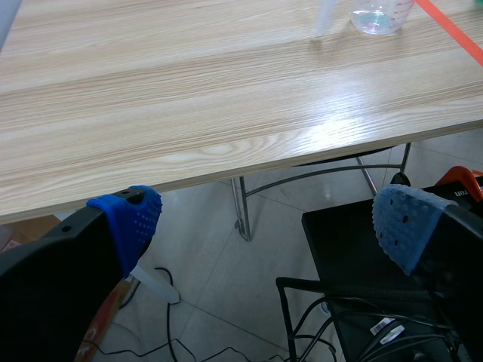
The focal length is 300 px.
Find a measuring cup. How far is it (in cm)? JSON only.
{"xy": [374, 16], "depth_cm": 39.5}
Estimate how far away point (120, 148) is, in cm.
33.7
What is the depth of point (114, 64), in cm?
42.3
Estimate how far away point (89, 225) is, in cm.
8.1
